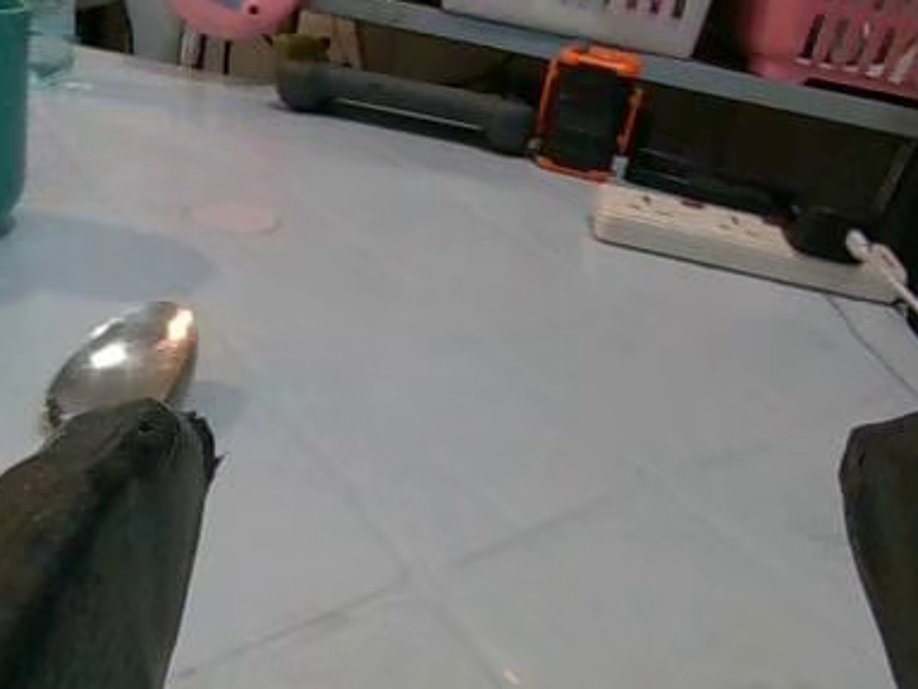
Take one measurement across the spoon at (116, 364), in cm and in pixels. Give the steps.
Real size ≈ 4.3 cm
Endpoints: (55, 376), (196, 349)
Size in pixels = √((196 - 55)² + (376 - 349)²) = 144 px
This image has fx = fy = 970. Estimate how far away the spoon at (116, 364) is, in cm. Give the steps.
Depth = focal length · real size / size in pixels = 970 · 4.3 / 144 = 29.0 cm
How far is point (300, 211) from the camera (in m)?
0.523
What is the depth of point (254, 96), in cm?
75.8
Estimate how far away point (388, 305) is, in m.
0.430
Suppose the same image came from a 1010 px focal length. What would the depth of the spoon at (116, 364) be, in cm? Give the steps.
Depth = focal length · real size / size in pixels = 1010 · 4.3 / 144 = 30.2 cm
